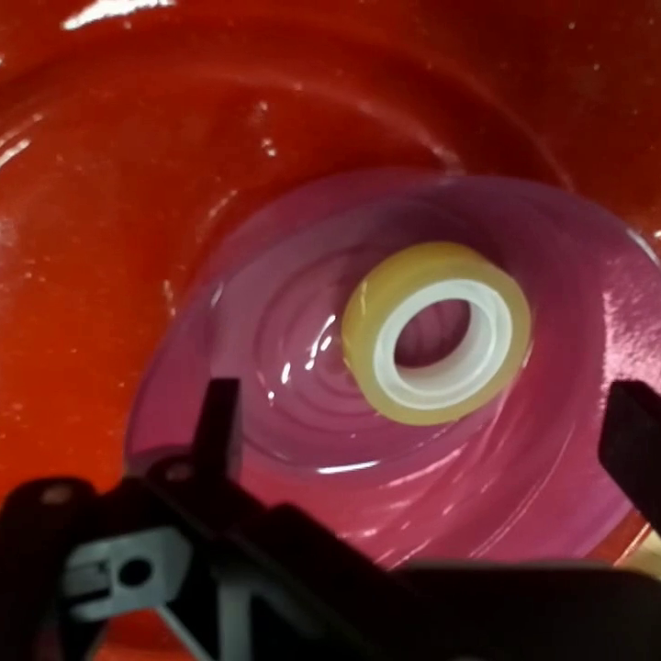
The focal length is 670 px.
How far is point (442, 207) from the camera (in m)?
0.16
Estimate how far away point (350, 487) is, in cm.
19.6
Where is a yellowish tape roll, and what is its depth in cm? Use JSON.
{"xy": [422, 396], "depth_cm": 17.1}
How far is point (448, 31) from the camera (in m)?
0.14
